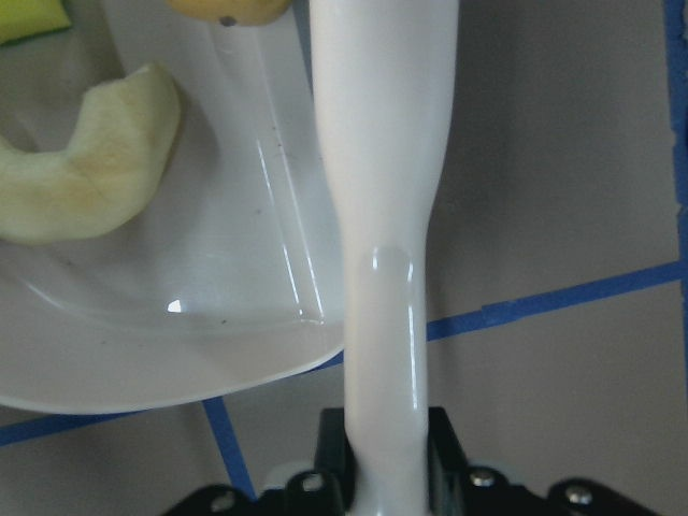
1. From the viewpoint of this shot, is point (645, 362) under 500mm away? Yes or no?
yes
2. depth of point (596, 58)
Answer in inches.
about 8in
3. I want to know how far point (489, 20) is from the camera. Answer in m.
about 0.20m
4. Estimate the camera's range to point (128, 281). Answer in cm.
about 22cm
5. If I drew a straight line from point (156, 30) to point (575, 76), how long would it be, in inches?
about 7in
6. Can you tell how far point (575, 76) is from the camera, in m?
about 0.21m
